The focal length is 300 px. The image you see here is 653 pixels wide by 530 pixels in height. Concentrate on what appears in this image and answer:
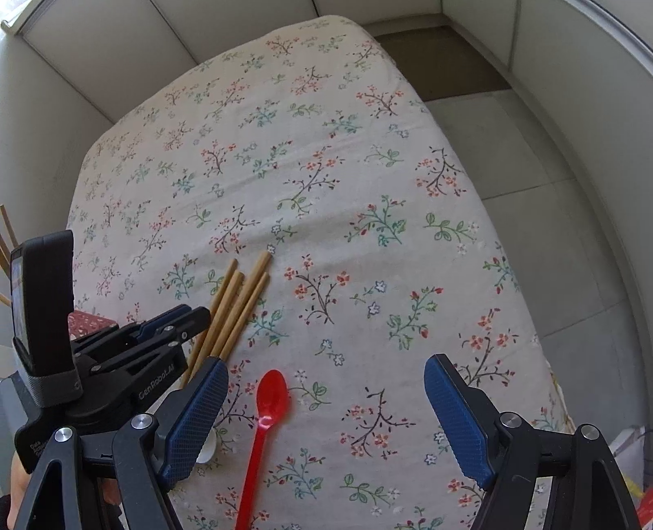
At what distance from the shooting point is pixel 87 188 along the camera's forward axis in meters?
0.395

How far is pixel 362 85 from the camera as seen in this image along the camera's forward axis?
11.45 inches

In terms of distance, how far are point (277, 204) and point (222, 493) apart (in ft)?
0.869

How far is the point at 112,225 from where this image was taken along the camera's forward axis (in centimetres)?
33.9

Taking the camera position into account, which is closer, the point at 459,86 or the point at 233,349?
the point at 233,349

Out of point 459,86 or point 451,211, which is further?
point 459,86

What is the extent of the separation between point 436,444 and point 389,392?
53 millimetres

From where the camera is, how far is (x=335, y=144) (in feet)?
0.901

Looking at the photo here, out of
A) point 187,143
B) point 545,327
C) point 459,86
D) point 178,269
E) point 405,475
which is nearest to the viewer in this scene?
point 405,475

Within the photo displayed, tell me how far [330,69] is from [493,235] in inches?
10.80

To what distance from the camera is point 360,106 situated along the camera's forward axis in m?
0.283

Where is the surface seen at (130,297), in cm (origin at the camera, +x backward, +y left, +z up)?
(-28.5, 21.8, -2.4)

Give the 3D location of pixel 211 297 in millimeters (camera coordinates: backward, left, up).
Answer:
(-258, 104, -19)

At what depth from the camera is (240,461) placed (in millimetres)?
209

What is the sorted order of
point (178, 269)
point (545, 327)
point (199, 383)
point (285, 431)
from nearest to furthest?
point (199, 383) < point (285, 431) < point (178, 269) < point (545, 327)

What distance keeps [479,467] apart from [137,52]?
1.047 meters

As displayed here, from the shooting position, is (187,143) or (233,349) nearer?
(233,349)

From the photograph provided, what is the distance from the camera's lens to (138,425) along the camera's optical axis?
0.054 metres

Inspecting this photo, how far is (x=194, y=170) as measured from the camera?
32.1cm

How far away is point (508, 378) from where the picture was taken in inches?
6.99

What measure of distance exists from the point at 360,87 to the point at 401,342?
268mm

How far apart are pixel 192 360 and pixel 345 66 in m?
0.364

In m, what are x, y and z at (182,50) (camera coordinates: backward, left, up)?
(-0.630, 0.423, 0.652)
